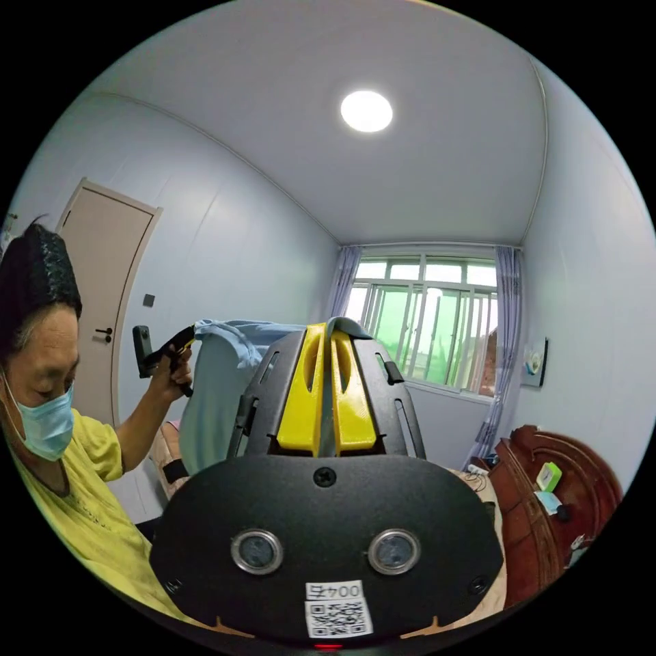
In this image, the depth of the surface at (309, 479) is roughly 0.04 m.
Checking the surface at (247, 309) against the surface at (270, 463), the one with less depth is the surface at (270, 463).
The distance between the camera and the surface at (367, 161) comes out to 1.39 m.
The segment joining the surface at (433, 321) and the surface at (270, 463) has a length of 2.65 m.
